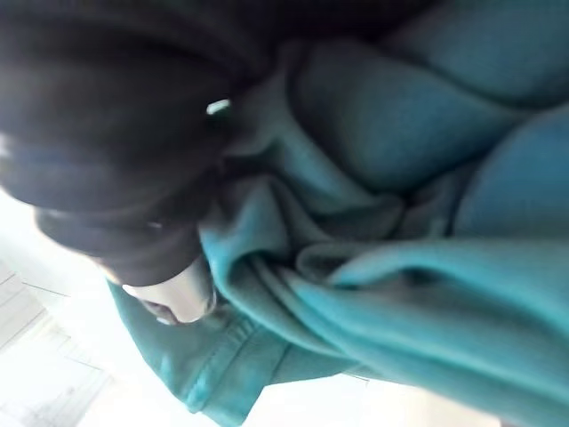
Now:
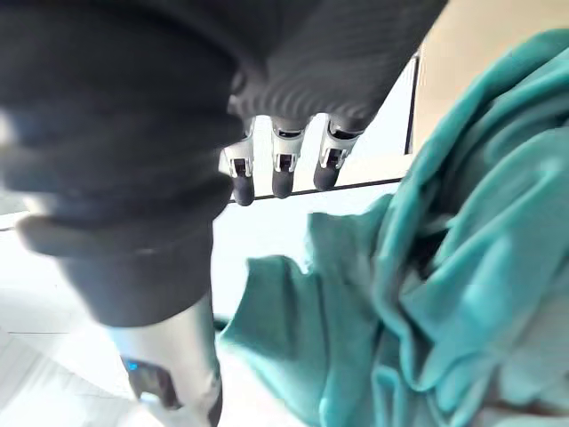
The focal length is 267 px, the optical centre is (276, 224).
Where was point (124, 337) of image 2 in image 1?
on the gripper
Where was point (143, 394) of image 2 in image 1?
moved
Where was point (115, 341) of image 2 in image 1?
on the gripper
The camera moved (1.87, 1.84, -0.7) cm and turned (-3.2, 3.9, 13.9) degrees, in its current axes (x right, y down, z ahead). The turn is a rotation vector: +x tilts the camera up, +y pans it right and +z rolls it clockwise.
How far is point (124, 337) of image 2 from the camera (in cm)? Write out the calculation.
Match in image 1: it moves with the camera, so can't triangulate
Depth ≈ 6.3 cm
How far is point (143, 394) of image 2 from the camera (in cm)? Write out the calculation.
Match in image 1: it moved, so can't triangulate
Depth ≈ 7.3 cm
